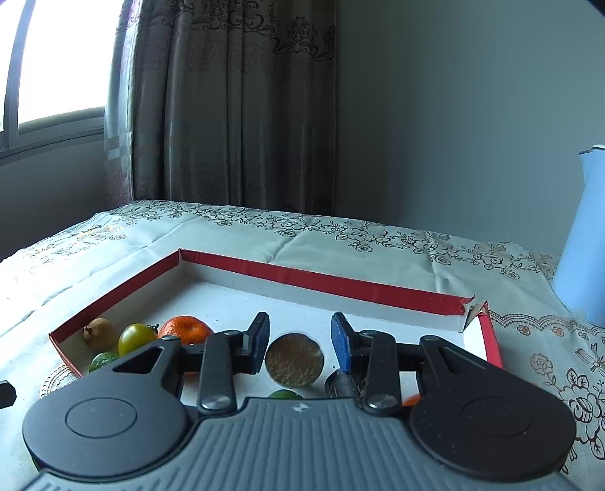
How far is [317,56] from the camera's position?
100.5 centimetres

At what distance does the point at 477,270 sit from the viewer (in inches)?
13.91

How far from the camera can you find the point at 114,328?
200 mm

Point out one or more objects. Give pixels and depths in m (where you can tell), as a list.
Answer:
- green tomato (136, 338): 0.173 m
- pale blue jug (582, 242)
- small brown fruit (99, 333): 0.182 m
- red shallow box (325, 281): 0.260 m

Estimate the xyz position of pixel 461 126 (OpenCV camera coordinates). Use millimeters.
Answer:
(573, -444, 812)

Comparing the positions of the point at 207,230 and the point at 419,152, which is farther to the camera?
the point at 419,152

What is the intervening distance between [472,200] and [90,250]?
110.0 cm

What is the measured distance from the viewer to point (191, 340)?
6.85 inches

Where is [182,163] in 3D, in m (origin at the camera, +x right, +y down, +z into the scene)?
(-0.327, -0.247, 0.718)

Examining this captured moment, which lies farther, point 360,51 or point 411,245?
point 360,51

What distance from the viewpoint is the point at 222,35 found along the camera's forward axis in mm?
665

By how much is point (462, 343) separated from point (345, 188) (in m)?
1.087

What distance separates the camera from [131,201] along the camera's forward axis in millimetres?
655

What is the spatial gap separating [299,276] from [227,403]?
212 millimetres

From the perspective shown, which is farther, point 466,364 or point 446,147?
point 446,147

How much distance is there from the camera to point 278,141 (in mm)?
1028

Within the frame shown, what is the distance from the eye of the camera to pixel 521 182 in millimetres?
722

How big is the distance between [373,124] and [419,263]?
87.5 centimetres
